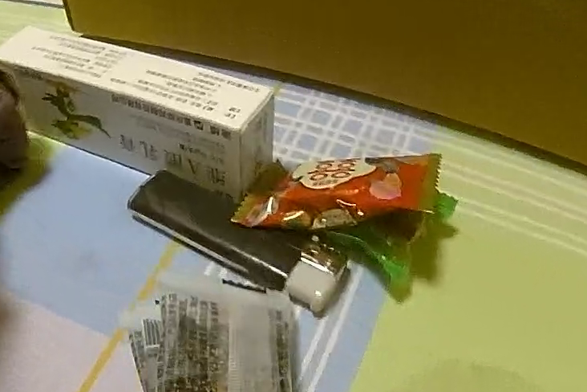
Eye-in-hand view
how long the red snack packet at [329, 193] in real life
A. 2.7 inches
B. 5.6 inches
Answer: A
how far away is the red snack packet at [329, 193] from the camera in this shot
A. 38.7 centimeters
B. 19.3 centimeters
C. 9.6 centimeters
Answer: B
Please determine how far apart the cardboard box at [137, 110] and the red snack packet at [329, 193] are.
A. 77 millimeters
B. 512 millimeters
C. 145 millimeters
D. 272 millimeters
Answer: A
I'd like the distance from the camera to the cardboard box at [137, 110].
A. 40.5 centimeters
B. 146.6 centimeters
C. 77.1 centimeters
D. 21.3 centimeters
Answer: D
